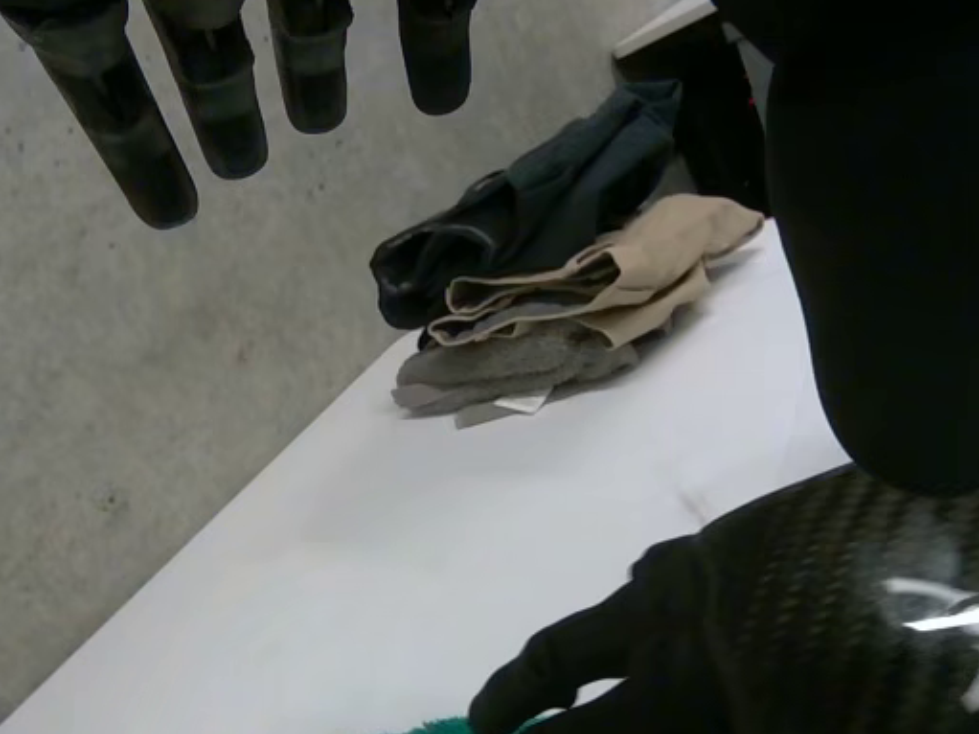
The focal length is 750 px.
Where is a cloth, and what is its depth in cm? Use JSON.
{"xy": [579, 186], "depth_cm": 53.0}
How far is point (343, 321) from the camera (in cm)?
91.0
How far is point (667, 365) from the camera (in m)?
0.535
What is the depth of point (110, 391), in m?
0.676
